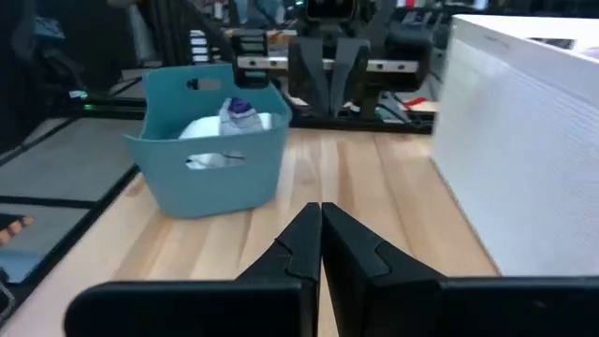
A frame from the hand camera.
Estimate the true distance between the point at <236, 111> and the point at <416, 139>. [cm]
34cm
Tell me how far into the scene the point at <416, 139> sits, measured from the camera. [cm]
57cm
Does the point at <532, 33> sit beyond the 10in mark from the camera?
yes
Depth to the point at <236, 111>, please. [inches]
17in
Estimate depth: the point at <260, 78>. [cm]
30cm
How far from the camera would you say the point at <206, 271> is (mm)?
311mm
